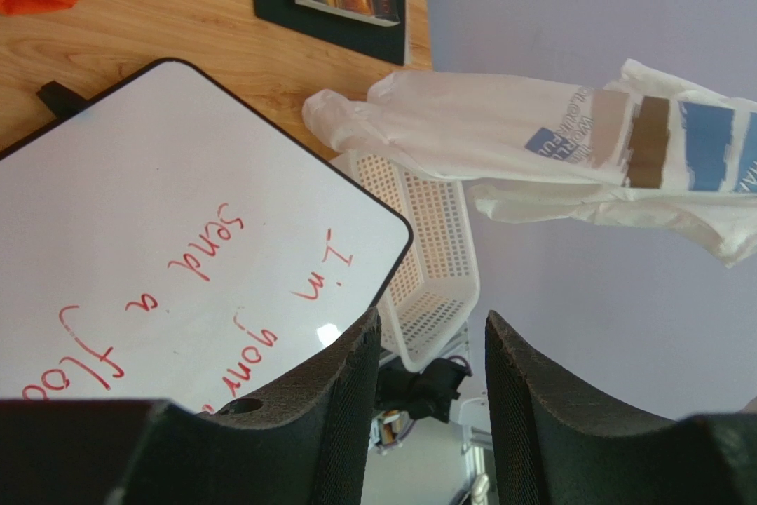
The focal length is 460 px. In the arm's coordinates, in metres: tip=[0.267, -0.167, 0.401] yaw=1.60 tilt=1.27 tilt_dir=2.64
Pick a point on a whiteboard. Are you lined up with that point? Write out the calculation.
Whiteboard: at (190, 253)
Where the gripper would land if lowered straight down: (55, 300)
Error right in the image ≈ 0.079 m
Error up in the image ≈ 0.039 m
Image right, in the arm's axes = (cos(yaw), sin(yaw)) = (cos(1.60), sin(1.60)) = (-0.029, 1.000)
Image up, in the arm's axes = (-sin(yaw), cos(yaw)) = (-1.000, -0.029)
Move = error right × image right + error up × image up = 0.079 × (-0.029, 1.000) + 0.039 × (-1.000, -0.029) = (-0.041, 0.078) m
Target = tip + move = (0.267, -0.167) + (-0.041, 0.078) = (0.226, -0.089) m
Distance to move = √((-0.041)² + 0.078²) = 0.088 m
Lined up (within 0.02 m)? 0.088 ≥ 0.02, so no
